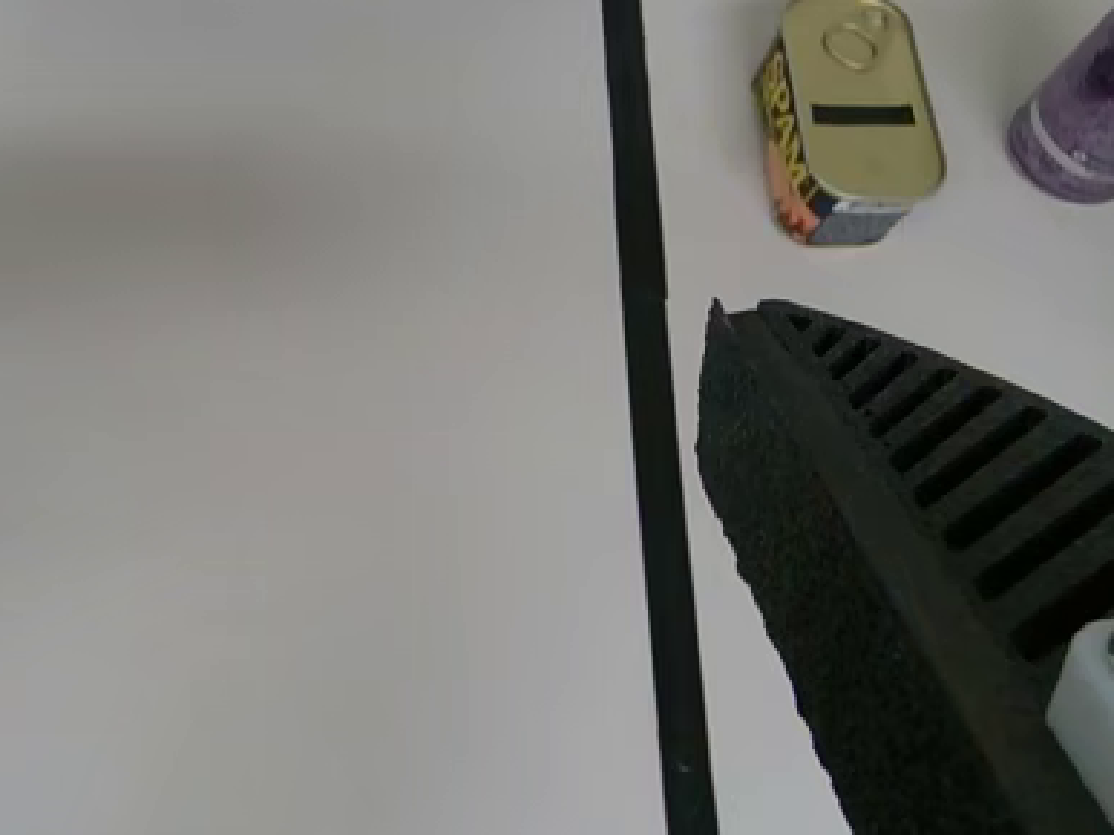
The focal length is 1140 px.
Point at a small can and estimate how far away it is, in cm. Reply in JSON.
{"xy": [844, 107], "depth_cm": 46.1}
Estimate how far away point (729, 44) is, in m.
0.525
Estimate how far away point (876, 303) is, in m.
0.471
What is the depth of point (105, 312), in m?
0.464
